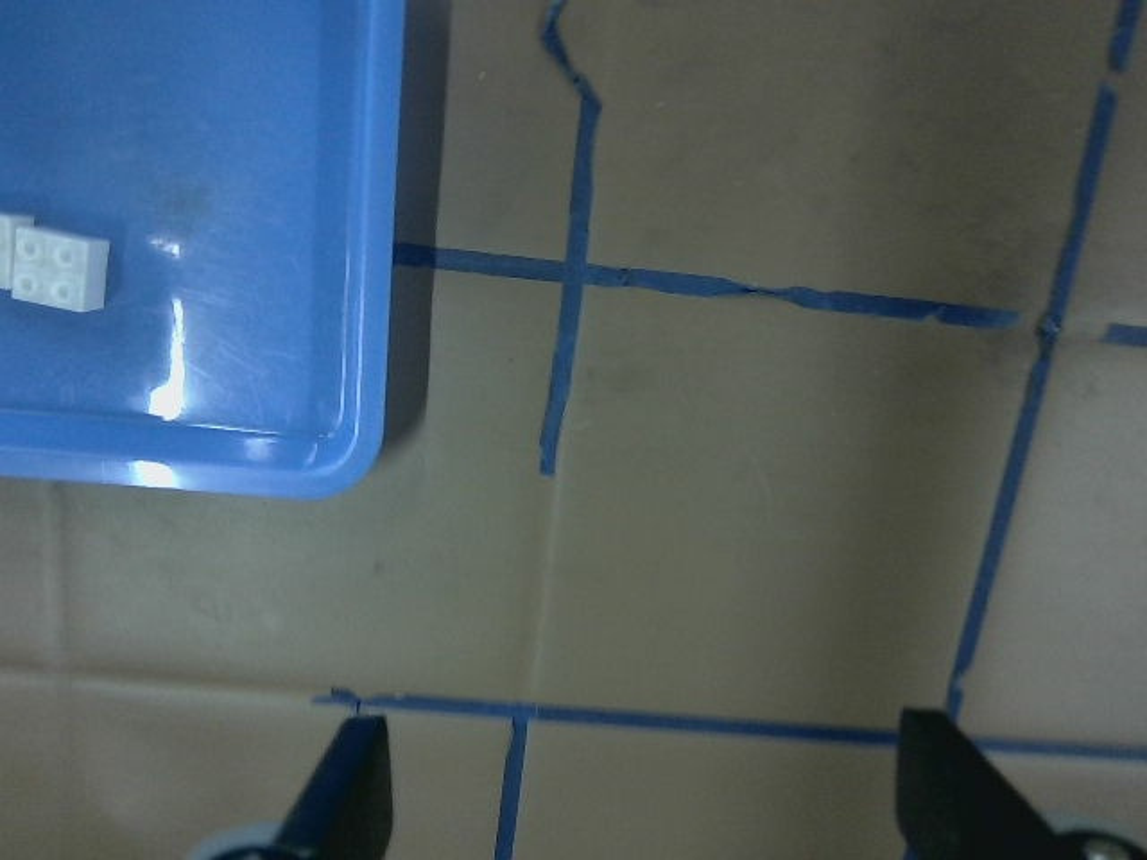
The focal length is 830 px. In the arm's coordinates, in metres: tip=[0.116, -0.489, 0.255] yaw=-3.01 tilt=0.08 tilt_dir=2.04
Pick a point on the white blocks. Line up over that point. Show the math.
White blocks: at (54, 264)
Where the gripper would land: (587, 447)
Gap right in the image: about -0.237 m
Gap up in the image: about 0.098 m
Image right, in the arm's axes = (cos(yaw), sin(yaw)) = (cos(-3.01), sin(-3.01)) = (-0.991, -0.131)
Image up, in the arm's axes = (-sin(yaw), cos(yaw)) = (0.131, -0.991)
Move = gap right * image right + gap up * image up = -0.237 * (-0.991, -0.131) + 0.098 * (0.131, -0.991) = (0.248, -0.066) m
Goal = tip + move = (0.116, -0.489) + (0.248, -0.066) = (0.364, -0.555) m
Length of the move = sqrt(0.248^2 + (-0.066)^2) = 0.257 m
Lined up to begin with (within 0.02 m)? 0.257 >= 0.02, so no
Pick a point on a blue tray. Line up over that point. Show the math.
Blue tray: at (368, 267)
Where the gripper would land: (587, 447)
Gap right in the image: about -0.096 m
Gap up in the image: about 0.091 m
Image right, in the arm's axes = (cos(yaw), sin(yaw)) = (cos(-3.01), sin(-3.01)) = (-0.991, -0.131)
Image up, in the arm's axes = (-sin(yaw), cos(yaw)) = (0.131, -0.991)
Move = gap right * image right + gap up * image up = -0.096 * (-0.991, -0.131) + 0.091 * (0.131, -0.991) = (0.107, -0.078) m
Goal = tip + move = (0.116, -0.489) + (0.107, -0.078) = (0.223, -0.567) m
Length of the move = sqrt(0.107^2 + (-0.078)^2) = 0.132 m
Lined up to begin with (within 0.02 m)? 0.132 >= 0.02, so no
